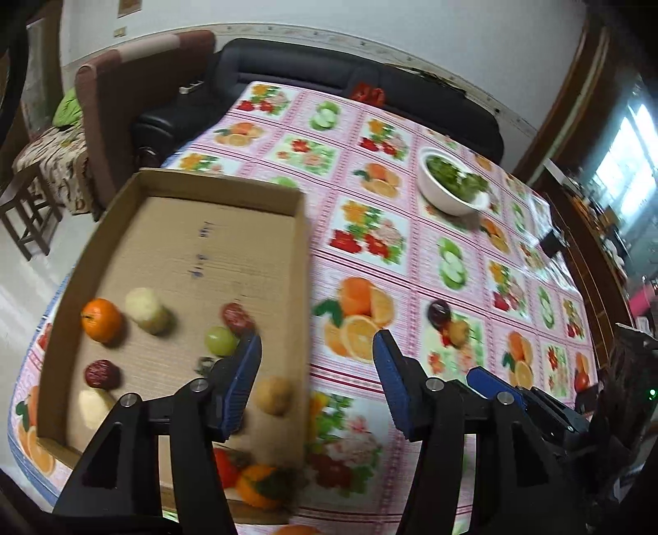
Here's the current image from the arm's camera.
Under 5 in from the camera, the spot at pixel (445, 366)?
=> No.
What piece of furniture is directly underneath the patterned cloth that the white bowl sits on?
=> Table
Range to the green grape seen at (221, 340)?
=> About 6.8 in.
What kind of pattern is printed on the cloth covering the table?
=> Fruit and flowers in checked squares
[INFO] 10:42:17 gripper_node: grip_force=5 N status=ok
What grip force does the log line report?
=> The log line reports a grip force of 5 N.
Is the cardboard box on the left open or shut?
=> The cardboard box is open.
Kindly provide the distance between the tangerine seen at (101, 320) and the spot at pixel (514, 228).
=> About 26.8 in.
